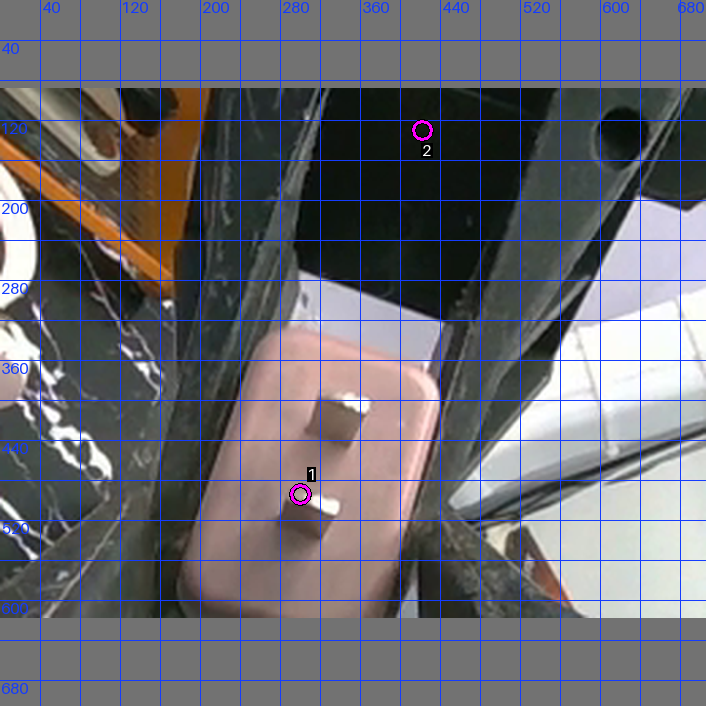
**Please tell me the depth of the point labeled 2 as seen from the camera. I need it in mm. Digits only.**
197

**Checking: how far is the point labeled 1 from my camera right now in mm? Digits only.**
139

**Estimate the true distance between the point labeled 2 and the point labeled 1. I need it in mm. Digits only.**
85

